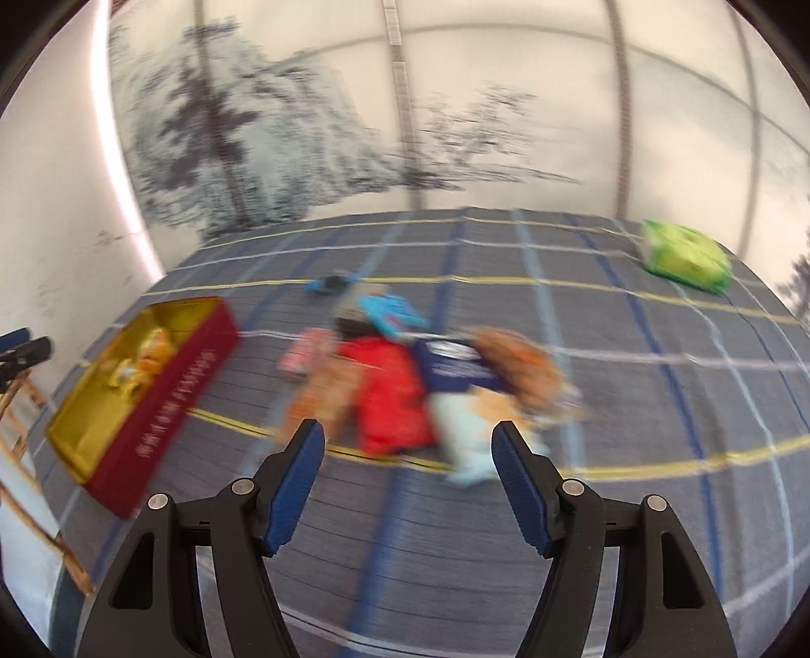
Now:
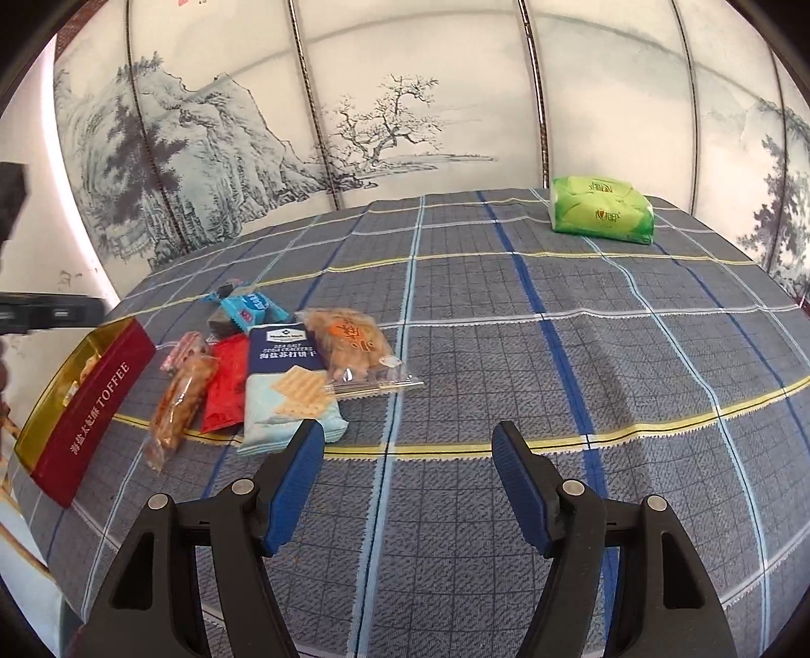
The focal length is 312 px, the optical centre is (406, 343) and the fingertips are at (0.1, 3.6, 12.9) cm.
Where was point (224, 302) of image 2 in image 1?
[360, 300]
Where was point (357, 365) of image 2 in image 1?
[546, 393]
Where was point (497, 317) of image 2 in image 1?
[629, 355]
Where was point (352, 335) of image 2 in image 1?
[537, 362]
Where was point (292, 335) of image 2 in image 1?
[460, 351]
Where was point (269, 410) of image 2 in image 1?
[474, 435]
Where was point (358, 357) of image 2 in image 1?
[550, 385]
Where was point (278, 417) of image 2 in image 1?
[484, 443]
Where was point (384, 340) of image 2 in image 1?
[557, 368]
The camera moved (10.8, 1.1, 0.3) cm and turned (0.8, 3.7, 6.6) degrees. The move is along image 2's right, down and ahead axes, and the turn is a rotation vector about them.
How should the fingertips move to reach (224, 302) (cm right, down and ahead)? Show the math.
Same point in image 1: (360, 300)
Lens distortion: too large to triangulate
Depth by eye ≈ 24.1 cm
Right of the camera ≈ -16.1 cm
Down from the camera ≈ -3.6 cm
From the fingertips = (right, down, depth) - fingertips = (-16.1, -3.6, 24.1) - (0.1, 3.6, 12.9) = (-16.2, -7.2, 11.2) cm
Between the fingers? no
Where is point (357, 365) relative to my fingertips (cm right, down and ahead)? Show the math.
Same point in image 1: (546, 393)
Lens distortion: too large to triangulate
Depth by eye ≈ 17.9 cm
Right of the camera = (x - centre x) · depth / focal length = (357 - 406) · 17.9 / 312 = -2.8 cm
Down from the camera = (y - centre y) · depth / focal length = (365 - 343) · 17.9 / 312 = 1.3 cm
From the fingertips = (right, down, depth) - fingertips = (-2.8, 1.3, 17.9) - (0.1, 3.6, 12.9) = (-2.9, -2.3, 5.0) cm
Between the fingers? no
